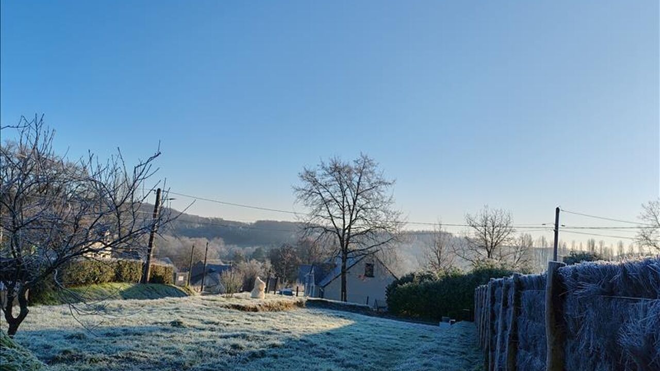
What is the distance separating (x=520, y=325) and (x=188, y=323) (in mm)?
6863

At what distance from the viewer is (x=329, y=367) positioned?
606 cm

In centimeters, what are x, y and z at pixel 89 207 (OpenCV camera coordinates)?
(-221, 20, 394)

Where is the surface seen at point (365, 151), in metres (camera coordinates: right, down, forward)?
(2.35, -2.28, 28.48)

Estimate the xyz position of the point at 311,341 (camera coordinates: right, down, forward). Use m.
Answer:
(-0.35, 2.89, 7.94)

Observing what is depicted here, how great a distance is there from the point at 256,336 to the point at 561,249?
80.1 ft

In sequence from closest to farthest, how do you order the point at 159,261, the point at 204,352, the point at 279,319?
the point at 204,352
the point at 279,319
the point at 159,261

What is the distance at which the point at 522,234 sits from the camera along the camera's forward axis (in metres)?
30.9

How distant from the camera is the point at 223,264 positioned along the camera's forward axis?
2159 inches

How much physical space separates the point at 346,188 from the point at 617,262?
2663 centimetres

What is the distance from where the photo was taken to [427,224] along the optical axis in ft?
111

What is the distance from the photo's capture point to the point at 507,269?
1909cm

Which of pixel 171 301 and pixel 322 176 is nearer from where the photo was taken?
pixel 171 301

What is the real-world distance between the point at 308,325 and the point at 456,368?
529 centimetres

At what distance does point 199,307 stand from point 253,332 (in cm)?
398

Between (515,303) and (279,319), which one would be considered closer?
(515,303)

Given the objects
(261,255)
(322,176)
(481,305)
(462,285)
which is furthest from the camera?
(261,255)

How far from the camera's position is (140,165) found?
3.94m

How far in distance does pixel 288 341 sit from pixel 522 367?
5079 mm

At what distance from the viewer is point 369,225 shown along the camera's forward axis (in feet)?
91.8

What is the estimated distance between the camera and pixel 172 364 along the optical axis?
219 inches

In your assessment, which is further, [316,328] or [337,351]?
[316,328]

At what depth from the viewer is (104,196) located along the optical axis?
13.0 feet
